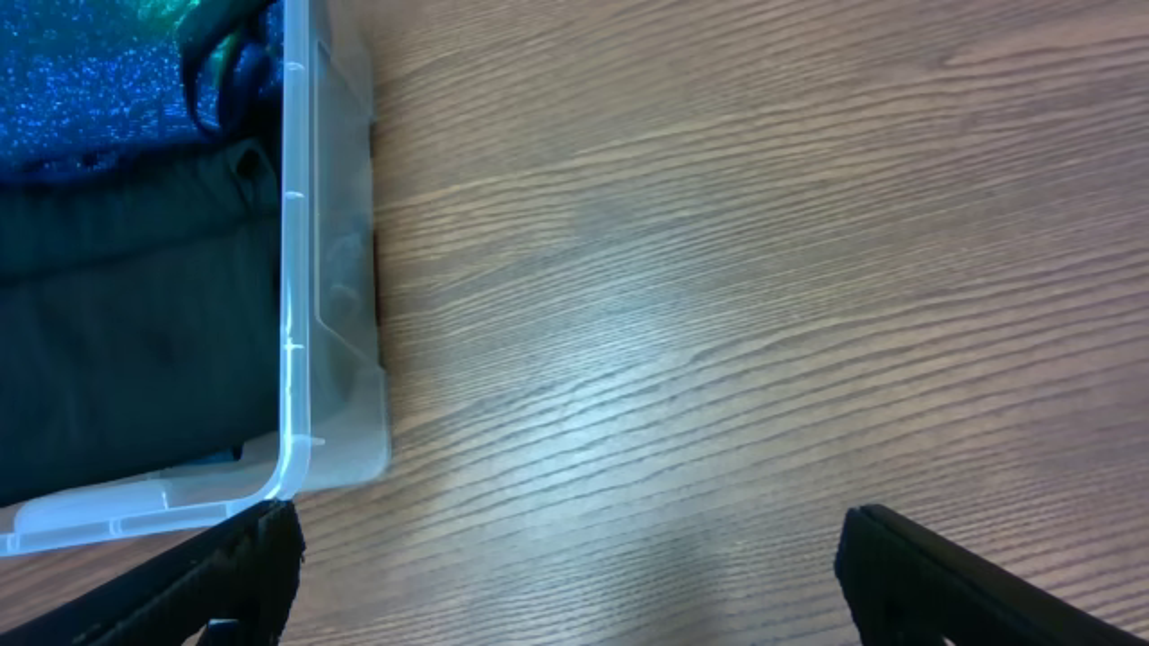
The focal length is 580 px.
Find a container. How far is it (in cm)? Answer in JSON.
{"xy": [329, 447], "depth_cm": 28.6}
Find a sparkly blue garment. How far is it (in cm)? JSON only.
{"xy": [94, 106], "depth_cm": 30.6}
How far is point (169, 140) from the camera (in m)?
0.317
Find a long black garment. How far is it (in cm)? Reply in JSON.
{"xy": [140, 288], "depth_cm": 32.1}
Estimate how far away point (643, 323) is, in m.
0.386
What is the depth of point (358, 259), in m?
0.399
